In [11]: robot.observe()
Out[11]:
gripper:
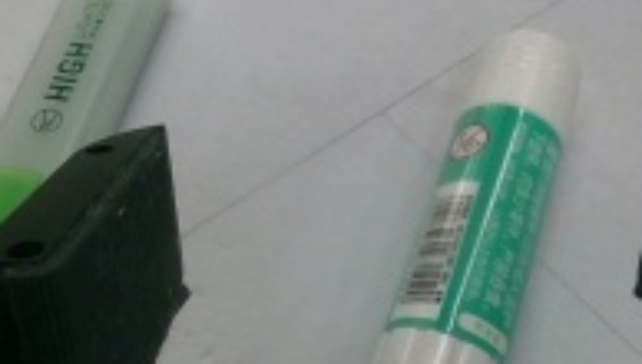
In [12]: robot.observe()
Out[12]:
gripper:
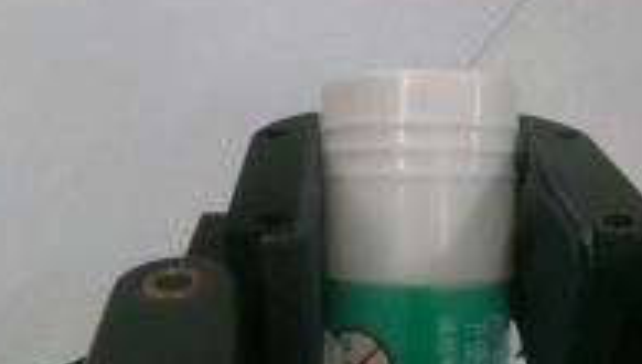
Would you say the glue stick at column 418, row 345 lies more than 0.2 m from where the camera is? No
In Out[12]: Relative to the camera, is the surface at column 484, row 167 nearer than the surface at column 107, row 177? Yes
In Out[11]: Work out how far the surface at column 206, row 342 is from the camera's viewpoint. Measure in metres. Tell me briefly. 0.152 m from the camera.
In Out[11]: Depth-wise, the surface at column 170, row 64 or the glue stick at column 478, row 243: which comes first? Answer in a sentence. The closer one is the glue stick at column 478, row 243.
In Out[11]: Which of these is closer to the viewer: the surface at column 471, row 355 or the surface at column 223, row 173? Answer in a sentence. The surface at column 471, row 355 is nearer the lens.
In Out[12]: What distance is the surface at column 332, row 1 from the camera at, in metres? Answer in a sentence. I'd estimate 0.188 m.
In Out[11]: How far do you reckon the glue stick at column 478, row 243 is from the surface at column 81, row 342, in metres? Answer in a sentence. It comes to 0.080 m.
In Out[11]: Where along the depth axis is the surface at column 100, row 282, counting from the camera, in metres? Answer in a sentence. I'd say 0.085 m.
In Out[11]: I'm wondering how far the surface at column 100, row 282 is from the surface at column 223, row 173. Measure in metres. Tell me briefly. Estimated: 0.093 m.
